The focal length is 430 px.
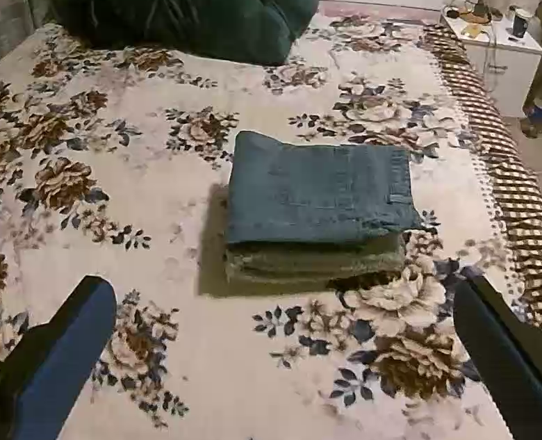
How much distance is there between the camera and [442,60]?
55.38 inches

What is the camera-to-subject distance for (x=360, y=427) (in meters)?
0.628

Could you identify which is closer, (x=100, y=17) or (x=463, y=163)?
(x=463, y=163)

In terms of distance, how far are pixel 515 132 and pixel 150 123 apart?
5.884ft

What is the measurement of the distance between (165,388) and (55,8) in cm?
167.7

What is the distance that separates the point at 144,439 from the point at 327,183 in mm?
534

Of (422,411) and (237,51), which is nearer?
(422,411)

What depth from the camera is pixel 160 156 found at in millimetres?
1006

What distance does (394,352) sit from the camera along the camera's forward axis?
26.88 inches

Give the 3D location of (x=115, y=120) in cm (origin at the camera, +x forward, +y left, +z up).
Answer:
(110.1, 42.7, 26.0)

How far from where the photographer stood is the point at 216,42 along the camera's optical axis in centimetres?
133.6

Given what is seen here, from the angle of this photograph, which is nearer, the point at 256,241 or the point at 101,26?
the point at 256,241

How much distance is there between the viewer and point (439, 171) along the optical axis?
97.3 cm

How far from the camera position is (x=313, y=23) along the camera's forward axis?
1616 mm

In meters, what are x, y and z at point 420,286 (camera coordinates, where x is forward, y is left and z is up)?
(0.757, -0.271, -0.128)

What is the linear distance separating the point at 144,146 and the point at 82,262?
0.357 metres

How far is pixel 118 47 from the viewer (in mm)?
1391
